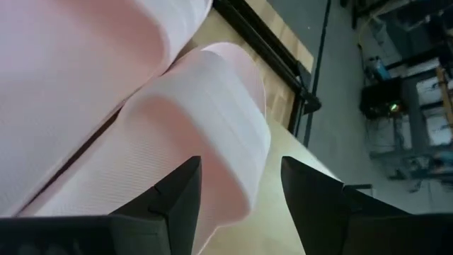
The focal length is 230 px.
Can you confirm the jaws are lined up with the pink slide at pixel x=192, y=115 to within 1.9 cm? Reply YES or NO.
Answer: NO.
